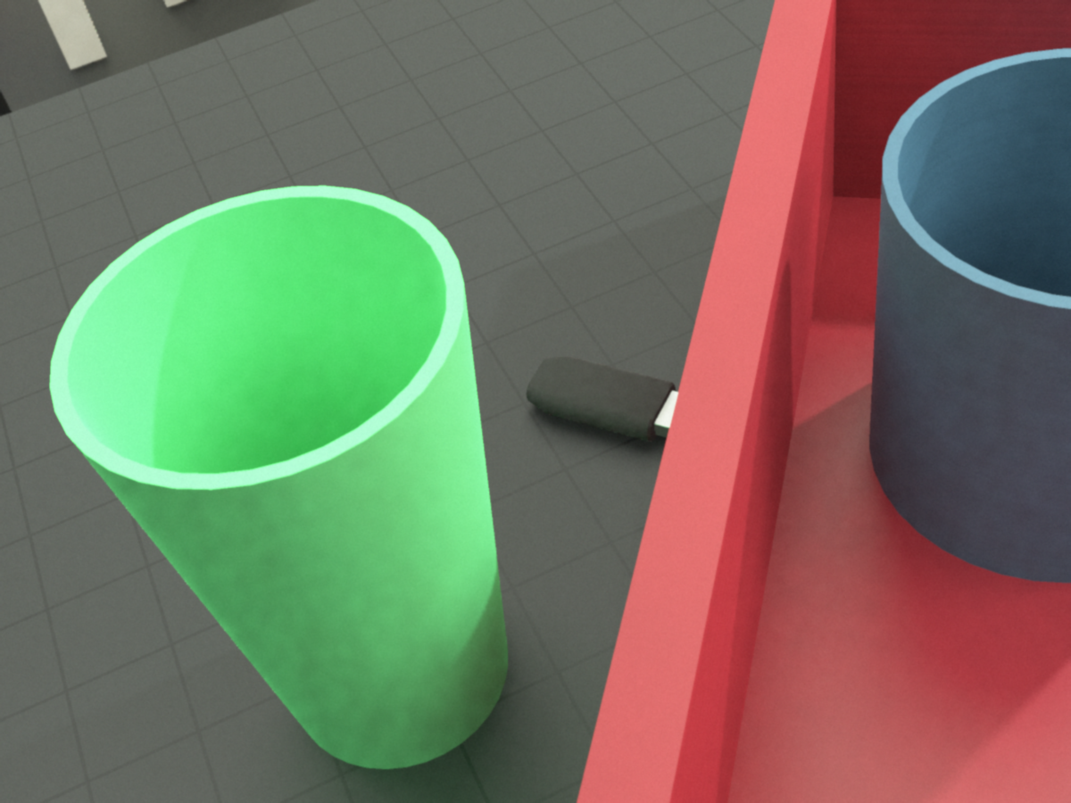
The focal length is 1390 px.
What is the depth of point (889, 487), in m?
0.325
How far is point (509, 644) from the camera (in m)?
0.320
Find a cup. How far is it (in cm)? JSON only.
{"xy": [337, 525], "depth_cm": 22.7}
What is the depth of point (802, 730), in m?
0.292
